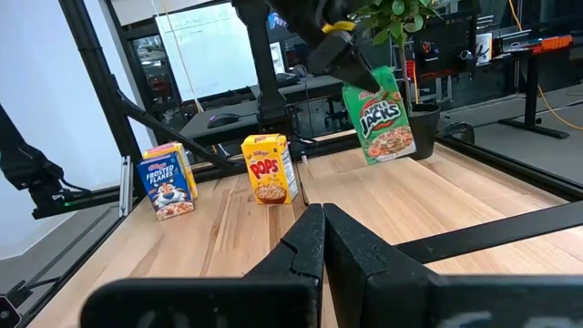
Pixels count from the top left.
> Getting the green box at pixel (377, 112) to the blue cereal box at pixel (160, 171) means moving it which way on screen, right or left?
Left.
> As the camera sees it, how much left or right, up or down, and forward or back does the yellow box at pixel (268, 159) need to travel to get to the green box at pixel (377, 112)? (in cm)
17.2 cm right; 6.9 cm up; 8.9 cm back.
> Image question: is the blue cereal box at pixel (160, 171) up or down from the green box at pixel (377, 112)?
Down.
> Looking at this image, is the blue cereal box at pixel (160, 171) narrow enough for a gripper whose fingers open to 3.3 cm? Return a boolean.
False
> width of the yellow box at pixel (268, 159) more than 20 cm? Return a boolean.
False
